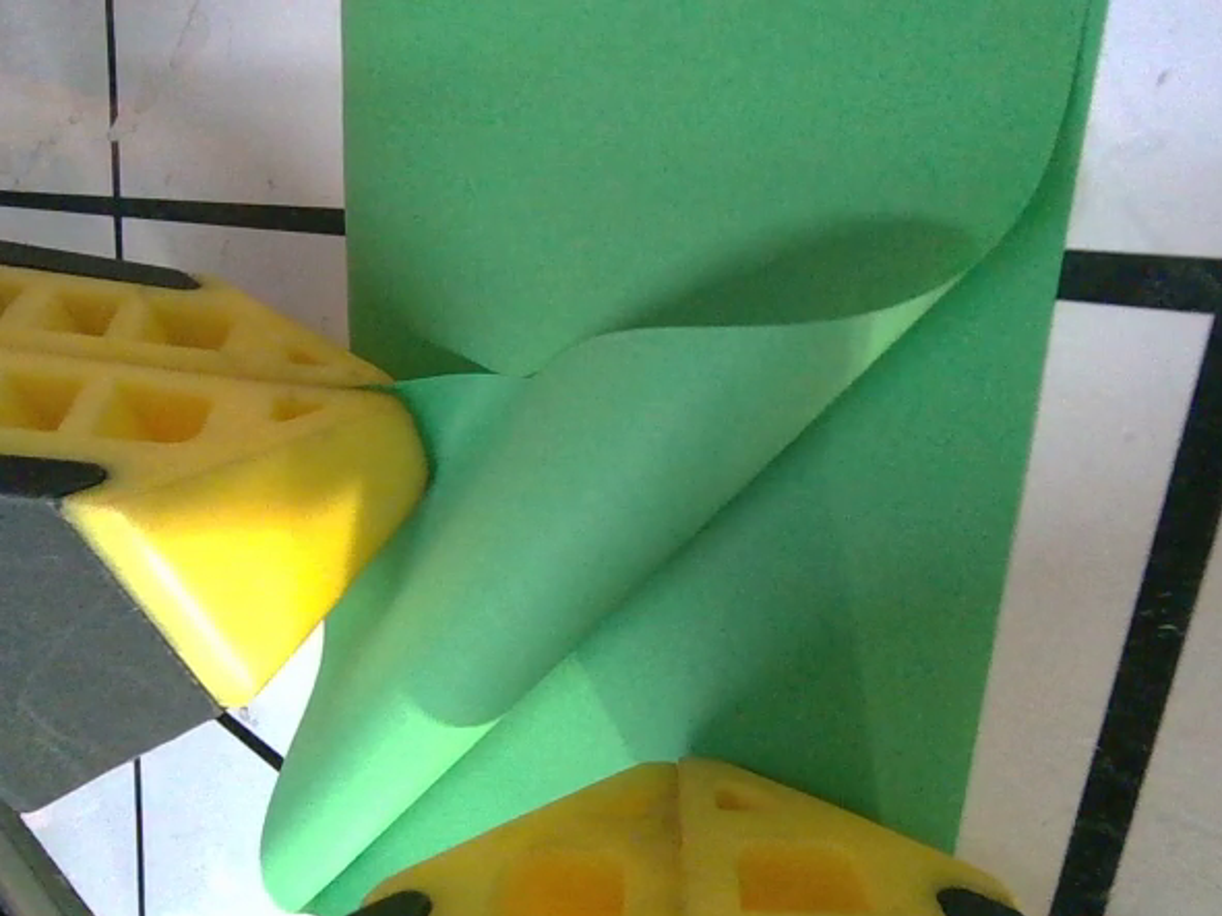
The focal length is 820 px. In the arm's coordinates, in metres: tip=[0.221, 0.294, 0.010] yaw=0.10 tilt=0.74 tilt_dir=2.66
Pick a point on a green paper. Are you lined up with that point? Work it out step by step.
Green paper: at (695, 207)
Spot straight below the gripper: (690, 799)
Offset right in the picture ≈ 0.005 m
Offset up in the picture ≈ 0.066 m
Picture right, in the arm's axes = (cos(yaw), sin(yaw)) = (cos(0.10), sin(0.10)) = (0.995, 0.100)
Picture up, in the arm's axes = (-sin(yaw), cos(yaw)) = (-0.100, 0.995)
Move = offset right × picture right + offset up × picture up = 0.005 × (0.995, 0.100) + 0.066 × (-0.100, 0.995) = (-0.002, 0.066) m
Goal = tip + move = (0.221, 0.294) + (-0.002, 0.066) = (0.219, 0.360) m
Length of the move = √((-0.002)² + 0.066²) = 0.066 m
Lined up (within 0.02 m)? 0.066 ≥ 0.02, so no
